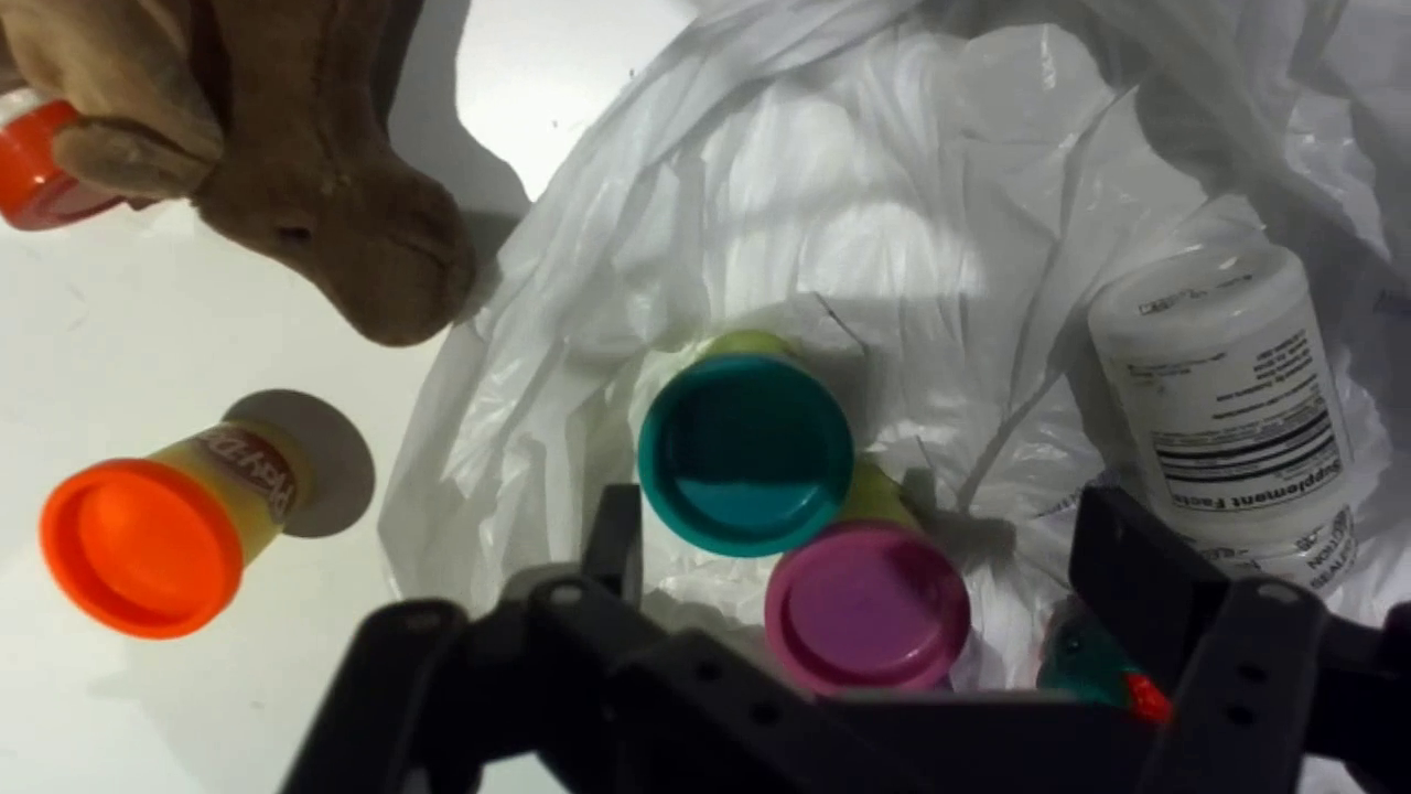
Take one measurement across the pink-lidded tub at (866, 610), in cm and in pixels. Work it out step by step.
Actual size ≈ 5.0 cm
Edge pixels: (764, 609), (968, 600)
Size in the image = √((968 − 764)² + (609 − 600)²) = 204 px
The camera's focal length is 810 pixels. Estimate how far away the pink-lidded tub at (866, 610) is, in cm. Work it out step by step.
Depth = focal length × actual size / size in the image = 810 × 5.0 / 204 = 19.9 cm
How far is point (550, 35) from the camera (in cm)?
21.1
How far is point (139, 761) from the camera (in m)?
0.311
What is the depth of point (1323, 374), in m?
0.186
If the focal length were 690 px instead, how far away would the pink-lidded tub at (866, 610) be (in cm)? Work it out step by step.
Depth = focal length × actual size / size in the image = 690 × 5.0 / 204 = 16.9 cm
